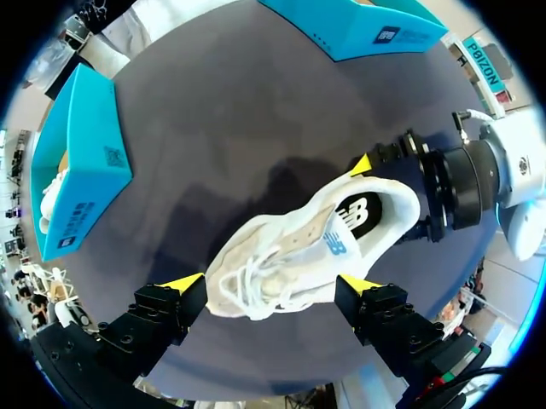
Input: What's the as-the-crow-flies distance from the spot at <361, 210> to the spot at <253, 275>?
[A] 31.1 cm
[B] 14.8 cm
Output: [B]
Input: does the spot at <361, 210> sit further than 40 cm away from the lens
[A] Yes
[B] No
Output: [B]
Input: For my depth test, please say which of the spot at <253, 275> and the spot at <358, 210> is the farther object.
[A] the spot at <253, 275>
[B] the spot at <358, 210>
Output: [B]
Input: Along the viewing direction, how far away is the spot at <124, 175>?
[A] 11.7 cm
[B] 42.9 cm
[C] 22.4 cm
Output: [C]
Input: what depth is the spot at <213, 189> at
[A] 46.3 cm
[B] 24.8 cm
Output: [B]
